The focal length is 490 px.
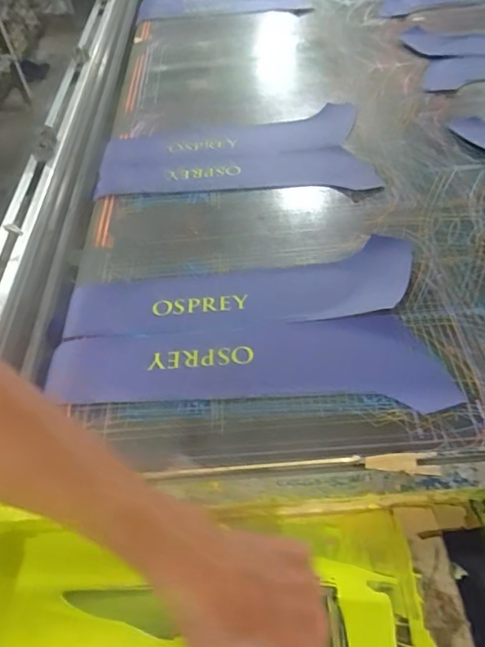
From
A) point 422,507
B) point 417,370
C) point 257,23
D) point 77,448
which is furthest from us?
point 257,23

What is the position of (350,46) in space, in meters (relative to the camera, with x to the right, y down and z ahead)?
(0.235, -0.603, 1.075)

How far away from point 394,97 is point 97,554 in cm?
90.4

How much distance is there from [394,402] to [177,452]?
0.24m

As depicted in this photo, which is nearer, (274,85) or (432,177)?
(432,177)

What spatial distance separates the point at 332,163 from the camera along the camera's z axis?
82.2cm

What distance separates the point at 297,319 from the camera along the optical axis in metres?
0.63

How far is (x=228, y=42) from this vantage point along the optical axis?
1.15m

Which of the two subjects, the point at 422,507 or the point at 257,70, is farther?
the point at 257,70

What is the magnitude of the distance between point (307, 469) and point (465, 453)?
0.15 m

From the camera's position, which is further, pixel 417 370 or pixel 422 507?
pixel 417 370

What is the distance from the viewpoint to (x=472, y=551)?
0.44 meters

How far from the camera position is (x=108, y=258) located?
0.73 m

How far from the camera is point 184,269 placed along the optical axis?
0.70m

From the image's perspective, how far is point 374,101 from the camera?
0.94 m

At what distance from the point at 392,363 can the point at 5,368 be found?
406 mm

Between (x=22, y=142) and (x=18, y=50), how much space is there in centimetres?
41.5

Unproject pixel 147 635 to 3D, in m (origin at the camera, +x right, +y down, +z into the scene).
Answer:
(-0.080, 0.265, 0.420)

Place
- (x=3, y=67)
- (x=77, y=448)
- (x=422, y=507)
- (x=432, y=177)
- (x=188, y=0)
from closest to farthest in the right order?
(x=77, y=448) → (x=422, y=507) → (x=432, y=177) → (x=188, y=0) → (x=3, y=67)

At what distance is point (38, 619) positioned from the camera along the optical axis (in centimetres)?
42.9

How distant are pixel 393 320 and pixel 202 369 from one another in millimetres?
241

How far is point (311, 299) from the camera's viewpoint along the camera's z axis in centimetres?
64.3

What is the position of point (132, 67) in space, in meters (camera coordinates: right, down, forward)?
(-0.251, -0.580, 1.122)
